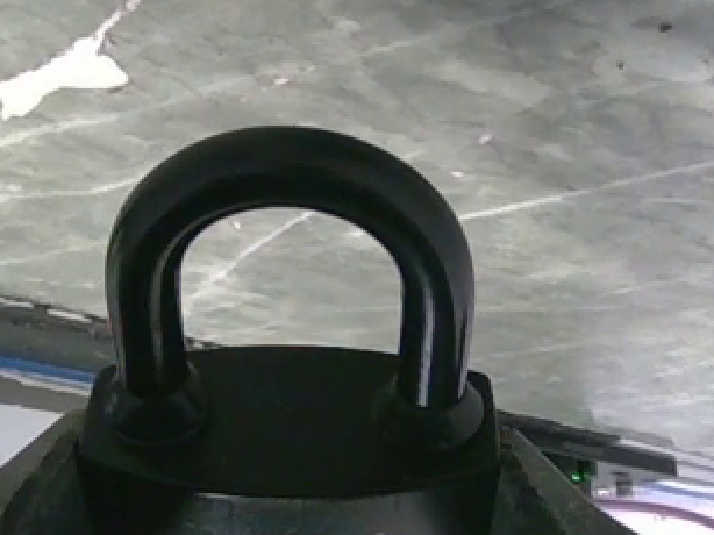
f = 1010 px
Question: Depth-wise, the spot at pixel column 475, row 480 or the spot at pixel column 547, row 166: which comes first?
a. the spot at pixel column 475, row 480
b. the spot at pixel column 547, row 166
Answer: a

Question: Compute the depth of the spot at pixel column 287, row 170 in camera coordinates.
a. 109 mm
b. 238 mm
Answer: a

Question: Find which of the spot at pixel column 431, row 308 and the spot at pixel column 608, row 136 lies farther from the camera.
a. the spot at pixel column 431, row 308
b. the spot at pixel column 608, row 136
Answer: b

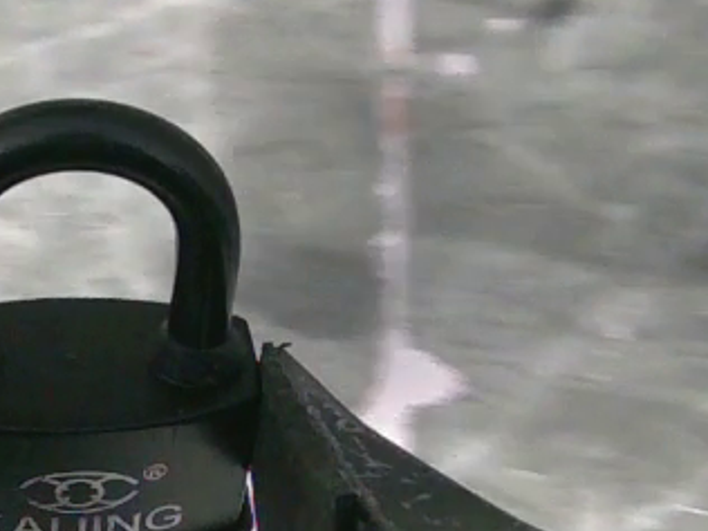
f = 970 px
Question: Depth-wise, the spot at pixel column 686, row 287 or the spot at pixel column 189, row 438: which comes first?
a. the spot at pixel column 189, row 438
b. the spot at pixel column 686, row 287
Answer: a

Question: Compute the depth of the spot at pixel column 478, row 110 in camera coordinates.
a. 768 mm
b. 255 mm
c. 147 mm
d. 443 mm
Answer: c

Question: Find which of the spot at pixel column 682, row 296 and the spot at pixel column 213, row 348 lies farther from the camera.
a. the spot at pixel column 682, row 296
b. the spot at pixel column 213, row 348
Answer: a

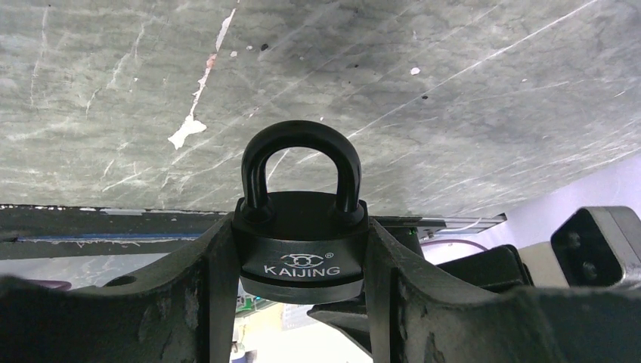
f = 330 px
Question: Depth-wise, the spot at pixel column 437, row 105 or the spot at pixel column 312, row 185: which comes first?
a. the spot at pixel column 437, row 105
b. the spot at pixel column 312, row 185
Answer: a

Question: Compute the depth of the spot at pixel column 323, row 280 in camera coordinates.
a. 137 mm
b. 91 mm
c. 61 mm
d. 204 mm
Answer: a

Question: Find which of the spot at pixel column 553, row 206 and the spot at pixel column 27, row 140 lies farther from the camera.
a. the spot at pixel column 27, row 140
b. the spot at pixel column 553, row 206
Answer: b

